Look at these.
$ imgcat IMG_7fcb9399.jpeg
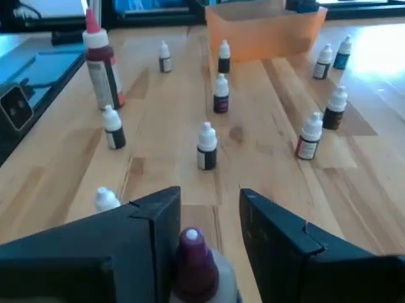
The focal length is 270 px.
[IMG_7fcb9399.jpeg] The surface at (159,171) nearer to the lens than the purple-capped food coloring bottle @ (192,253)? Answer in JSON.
{"estimate": false}
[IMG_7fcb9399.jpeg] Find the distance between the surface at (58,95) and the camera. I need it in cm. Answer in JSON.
{"estimate_cm": 38.7}
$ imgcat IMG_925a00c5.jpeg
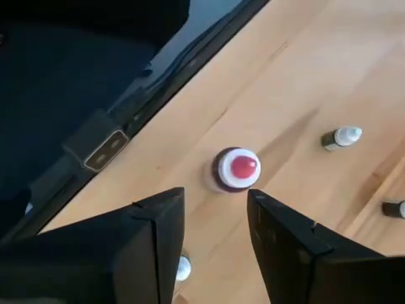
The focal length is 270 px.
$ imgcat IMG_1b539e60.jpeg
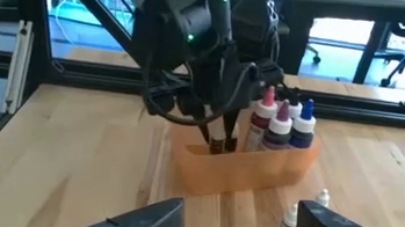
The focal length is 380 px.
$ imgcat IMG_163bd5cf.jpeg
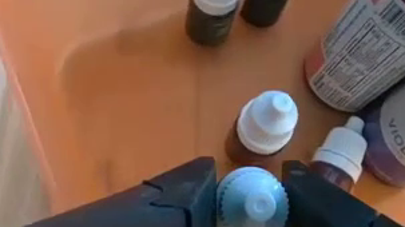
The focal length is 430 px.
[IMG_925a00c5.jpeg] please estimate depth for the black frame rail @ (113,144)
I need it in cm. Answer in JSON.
{"estimate_cm": 23.4}
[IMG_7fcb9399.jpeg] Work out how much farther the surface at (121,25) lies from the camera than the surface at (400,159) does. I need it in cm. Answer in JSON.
{"estimate_cm": 36.4}
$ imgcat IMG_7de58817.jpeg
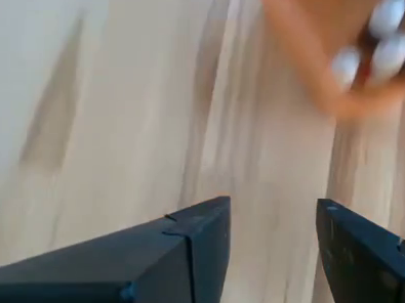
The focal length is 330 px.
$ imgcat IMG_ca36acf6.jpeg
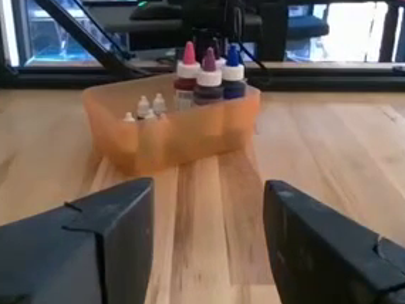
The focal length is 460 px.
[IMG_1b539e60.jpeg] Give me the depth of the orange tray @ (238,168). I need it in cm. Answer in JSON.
{"estimate_cm": 45.9}
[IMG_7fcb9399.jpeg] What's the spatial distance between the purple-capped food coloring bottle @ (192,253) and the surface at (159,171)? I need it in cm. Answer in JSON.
{"estimate_cm": 18.8}
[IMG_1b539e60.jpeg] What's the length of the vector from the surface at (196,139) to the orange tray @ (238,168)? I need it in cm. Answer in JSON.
{"estimate_cm": 8.9}
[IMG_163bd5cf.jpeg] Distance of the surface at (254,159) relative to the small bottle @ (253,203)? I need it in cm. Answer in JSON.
{"estimate_cm": 5.5}
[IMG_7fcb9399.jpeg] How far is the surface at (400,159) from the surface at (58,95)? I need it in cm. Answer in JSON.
{"estimate_cm": 42.8}
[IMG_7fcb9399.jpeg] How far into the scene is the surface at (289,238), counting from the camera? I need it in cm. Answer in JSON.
{"estimate_cm": 6.6}
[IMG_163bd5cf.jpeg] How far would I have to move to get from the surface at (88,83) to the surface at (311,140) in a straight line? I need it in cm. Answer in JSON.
{"estimate_cm": 8.5}
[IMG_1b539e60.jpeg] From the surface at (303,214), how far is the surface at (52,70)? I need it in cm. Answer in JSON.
{"estimate_cm": 63.7}
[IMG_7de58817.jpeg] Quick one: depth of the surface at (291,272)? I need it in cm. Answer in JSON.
{"estimate_cm": 20.7}
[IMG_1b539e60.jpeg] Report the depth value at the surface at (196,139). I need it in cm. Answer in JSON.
{"estimate_cm": 52.4}
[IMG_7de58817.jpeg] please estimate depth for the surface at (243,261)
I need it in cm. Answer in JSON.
{"estimate_cm": 21.2}
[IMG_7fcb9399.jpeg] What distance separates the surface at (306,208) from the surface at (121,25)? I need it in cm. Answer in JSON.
{"estimate_cm": 60.3}
